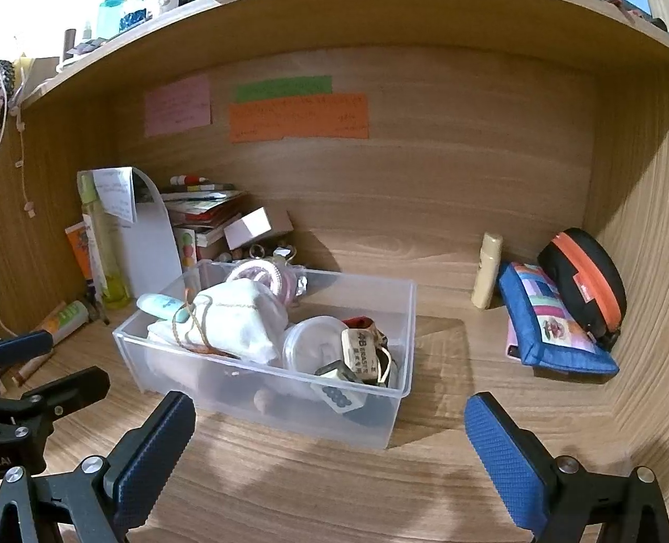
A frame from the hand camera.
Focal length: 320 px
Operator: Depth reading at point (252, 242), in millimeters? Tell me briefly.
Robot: The image puts point (252, 242) at a depth of 438 mm.
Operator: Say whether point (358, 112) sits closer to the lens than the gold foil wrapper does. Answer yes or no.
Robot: I can't answer that: there isn't a gold foil wrapper in the photo.
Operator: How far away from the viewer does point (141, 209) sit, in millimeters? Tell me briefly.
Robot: The distance from the camera to point (141, 209) is 382 mm.
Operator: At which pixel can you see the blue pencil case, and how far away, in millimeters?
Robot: (548, 328), 268 mm
